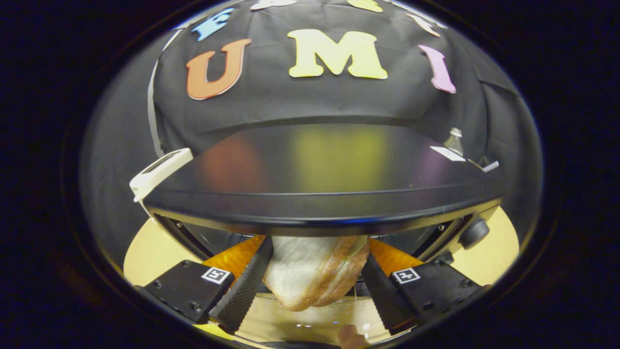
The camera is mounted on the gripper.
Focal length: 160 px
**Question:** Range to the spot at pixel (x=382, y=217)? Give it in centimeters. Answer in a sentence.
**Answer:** The spot at pixel (x=382, y=217) has a depth from the camera of 6.2 cm.

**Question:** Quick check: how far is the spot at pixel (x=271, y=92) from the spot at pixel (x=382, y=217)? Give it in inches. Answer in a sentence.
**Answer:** The direct distance between the spot at pixel (x=271, y=92) and the spot at pixel (x=382, y=217) works out to 20.6 in.

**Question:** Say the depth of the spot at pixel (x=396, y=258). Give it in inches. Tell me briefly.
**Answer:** The spot at pixel (x=396, y=258) sits 3.5 in from the camera.

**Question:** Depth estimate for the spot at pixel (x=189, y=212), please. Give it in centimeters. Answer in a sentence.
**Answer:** Relative to the camera, the spot at pixel (x=189, y=212) sits at a depth of 6.8 cm.

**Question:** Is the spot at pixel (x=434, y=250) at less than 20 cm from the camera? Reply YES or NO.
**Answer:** YES

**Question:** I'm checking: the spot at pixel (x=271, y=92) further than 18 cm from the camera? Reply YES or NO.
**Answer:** YES

